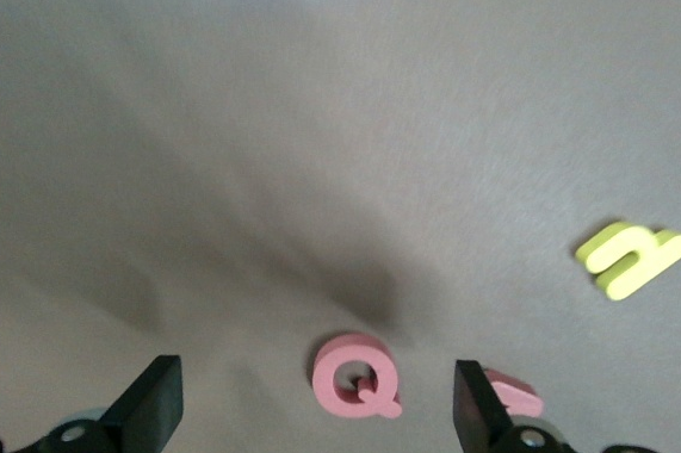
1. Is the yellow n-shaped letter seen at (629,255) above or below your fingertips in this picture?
above
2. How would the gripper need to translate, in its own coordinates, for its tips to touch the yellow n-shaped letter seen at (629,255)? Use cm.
11.4 right, then 4.4 up, then 0.9 forward
